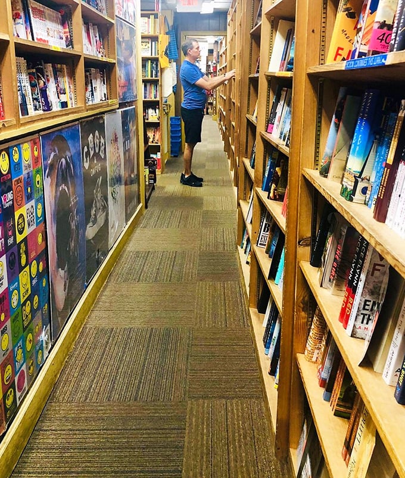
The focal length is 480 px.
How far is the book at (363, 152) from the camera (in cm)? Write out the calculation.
Edges: (376, 89), (347, 201)
Physical span: about 25.7 cm
Apparent span = sqrt((376 - 347)^2 + (201 - 89)^2) = 116 px
Distance = focal length * physical span / apparent span = 480 * 25.7 / 116 = 106.3 cm
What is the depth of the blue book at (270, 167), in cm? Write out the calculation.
Edges: (273, 148), (266, 192)
Physical span: about 21.2 cm
Apparent span = sqrt((273 - 266)^2 + (192 - 148)^2) = 45 px
Distance = focal length * physical span / apparent span = 480 * 21.2 / 45 = 226.1 cm
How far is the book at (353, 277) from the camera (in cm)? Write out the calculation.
Edges: (364, 239), (341, 323)
Physical span: about 20.3 cm
Apparent span = sqrt((364 - 341)^2 + (323 - 239)^2) = 87 px
Distance = focal length * physical span / apparent span = 480 * 20.3 / 87 = 112.0 cm
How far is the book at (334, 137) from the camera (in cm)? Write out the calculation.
Edges: (344, 87), (322, 176)
Physical span: about 25.2 cm
Apparent span = sqrt((344 - 322)^2 + (176 - 87)^2) = 92 px
Distance = focal length * physical span / apparent span = 480 * 25.2 / 92 = 131.5 cm
